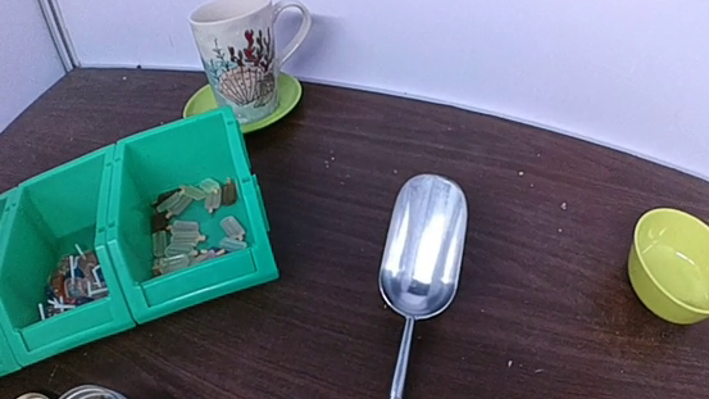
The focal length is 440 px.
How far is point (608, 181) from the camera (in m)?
0.453
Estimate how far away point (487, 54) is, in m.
0.471
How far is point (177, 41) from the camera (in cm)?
55.2
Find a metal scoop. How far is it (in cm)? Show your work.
Location: (419, 268)
Endpoints: (380, 285), (453, 297)
Size in pixels = sqrt((453 - 380)^2 + (297 - 285)^2) = 74 px
Real size ≈ 5.4 cm
Depth = focal length * real size / size in pixels = 440 * 5.4 / 74 = 32.1 cm
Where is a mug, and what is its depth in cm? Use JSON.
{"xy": [232, 27], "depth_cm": 36.5}
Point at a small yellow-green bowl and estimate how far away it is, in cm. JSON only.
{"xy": [682, 268], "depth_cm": 36.6}
